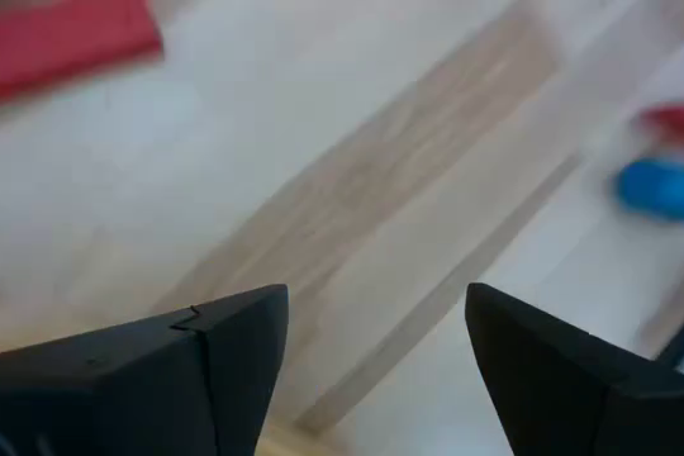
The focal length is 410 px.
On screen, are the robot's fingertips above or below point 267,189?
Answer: below
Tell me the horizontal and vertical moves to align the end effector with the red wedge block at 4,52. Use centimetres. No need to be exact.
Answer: 13 left; 7 up
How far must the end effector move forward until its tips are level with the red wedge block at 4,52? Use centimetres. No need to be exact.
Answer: 6
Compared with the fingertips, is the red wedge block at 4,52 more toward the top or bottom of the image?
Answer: top
